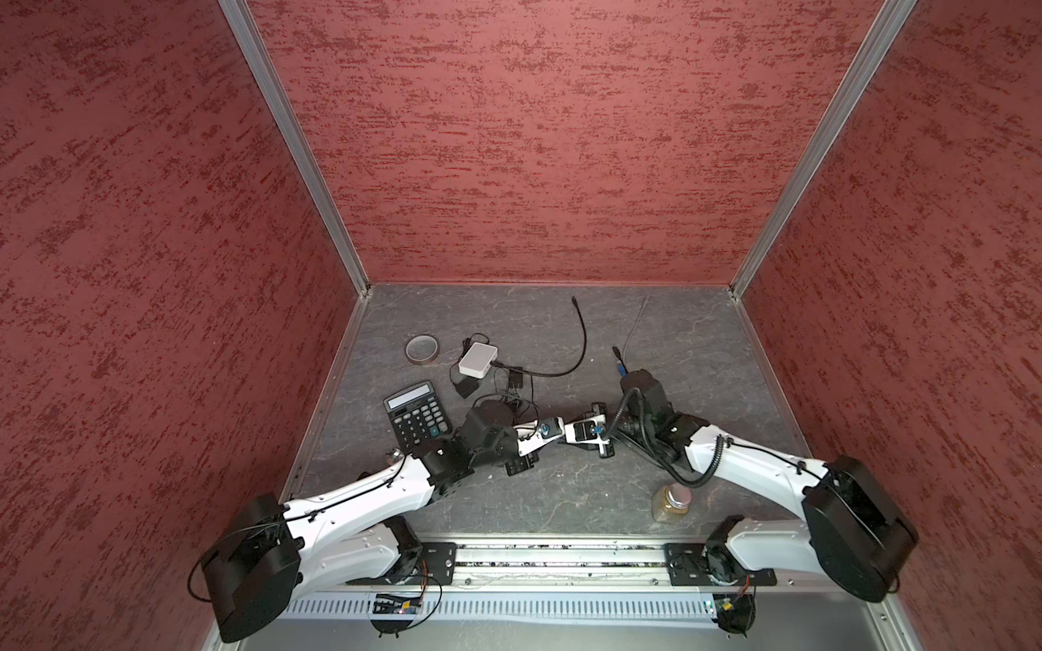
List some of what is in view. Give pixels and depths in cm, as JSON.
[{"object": "black power adapter with cable", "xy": [466, 388], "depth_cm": 99.0}, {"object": "blue ethernet cable", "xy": [622, 367], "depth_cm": 104.1}, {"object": "black desk calculator", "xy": [417, 414], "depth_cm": 92.9}, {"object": "aluminium front rail", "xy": [486, 566], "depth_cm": 76.4}, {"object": "brown tape roll", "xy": [421, 349], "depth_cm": 108.4}, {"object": "amber glass jar", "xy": [671, 503], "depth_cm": 73.5}]
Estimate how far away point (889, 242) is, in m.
0.753
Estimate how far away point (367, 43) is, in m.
0.768
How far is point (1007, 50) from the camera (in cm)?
56.8
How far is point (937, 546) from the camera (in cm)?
65.6
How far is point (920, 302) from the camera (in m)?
0.689
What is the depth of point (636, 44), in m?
0.765
